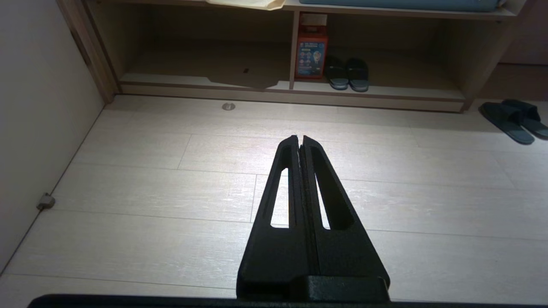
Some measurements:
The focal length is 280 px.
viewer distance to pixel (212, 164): 101.8 centimeters
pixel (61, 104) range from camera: 97.5 centimeters
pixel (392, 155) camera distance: 108.5 centimeters
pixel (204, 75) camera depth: 132.4 centimeters
